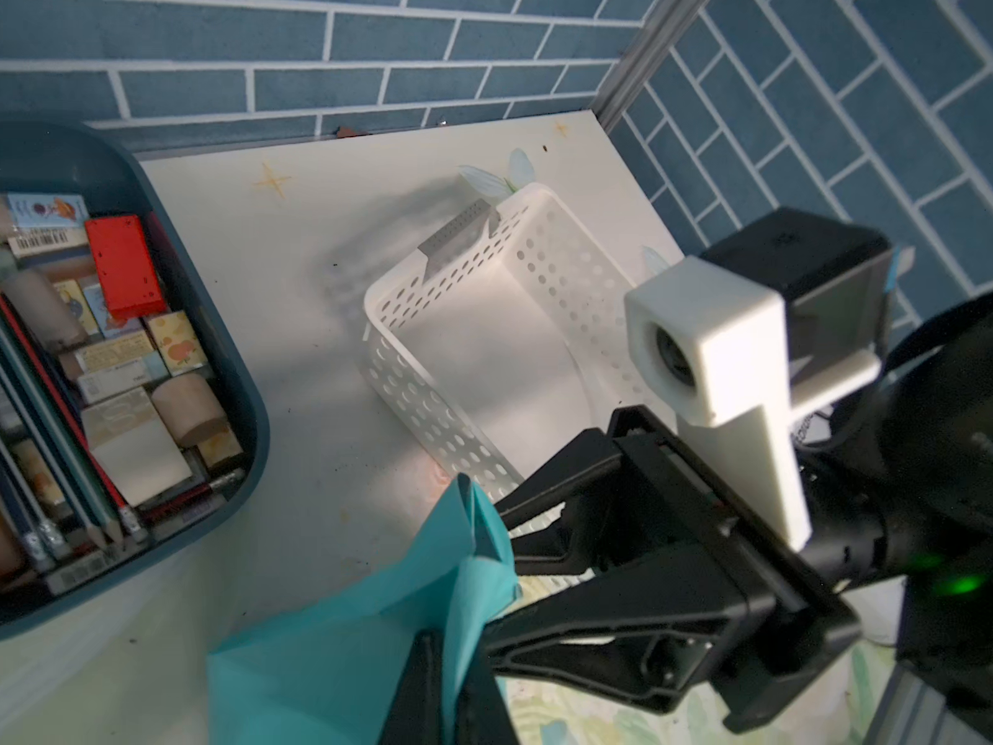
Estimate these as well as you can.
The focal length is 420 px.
Is the white perforated basket farther from the camera than the red box, or is it the other way around?
the white perforated basket

How big is the red box along its longest side?
about 6.3 cm

Along the viewing direction, how far away is the dark blue bin?
about 24.8 cm

